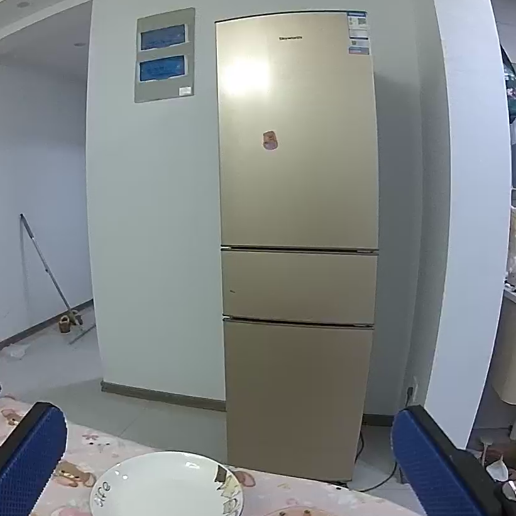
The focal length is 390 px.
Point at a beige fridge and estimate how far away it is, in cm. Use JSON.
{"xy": [296, 80], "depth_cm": 109.8}
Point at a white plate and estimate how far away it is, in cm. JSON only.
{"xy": [163, 502], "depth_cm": 48.4}
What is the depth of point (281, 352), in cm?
133.0
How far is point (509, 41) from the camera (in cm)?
118.4
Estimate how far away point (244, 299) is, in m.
1.331
